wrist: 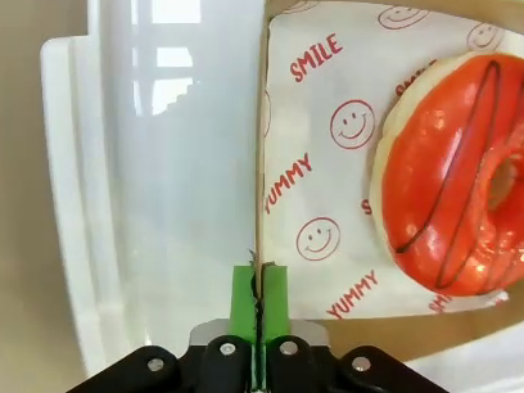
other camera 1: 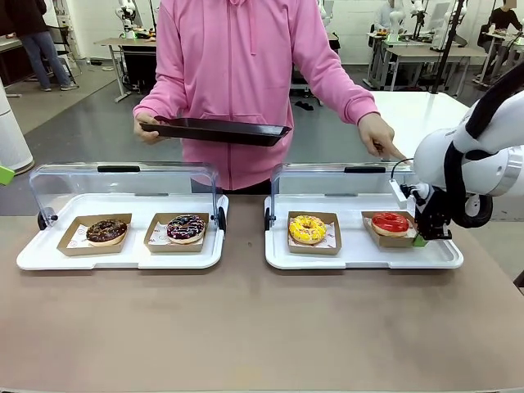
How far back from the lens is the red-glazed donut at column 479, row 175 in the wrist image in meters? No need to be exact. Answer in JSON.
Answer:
{"result_m": 0.15}
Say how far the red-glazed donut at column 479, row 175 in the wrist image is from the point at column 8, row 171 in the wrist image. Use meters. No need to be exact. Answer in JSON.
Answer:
{"result_m": 0.18}
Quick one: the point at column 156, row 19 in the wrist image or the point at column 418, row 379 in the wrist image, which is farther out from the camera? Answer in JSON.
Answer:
{"result": "point at column 156, row 19 in the wrist image"}
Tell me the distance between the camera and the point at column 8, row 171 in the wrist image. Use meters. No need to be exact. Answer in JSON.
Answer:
{"result_m": 0.17}
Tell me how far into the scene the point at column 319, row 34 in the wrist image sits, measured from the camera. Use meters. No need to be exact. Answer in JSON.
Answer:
{"result_m": 0.15}
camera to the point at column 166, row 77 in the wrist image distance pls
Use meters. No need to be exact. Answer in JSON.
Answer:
{"result_m": 0.16}
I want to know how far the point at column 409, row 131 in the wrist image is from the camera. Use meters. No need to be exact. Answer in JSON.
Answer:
{"result_m": 0.14}
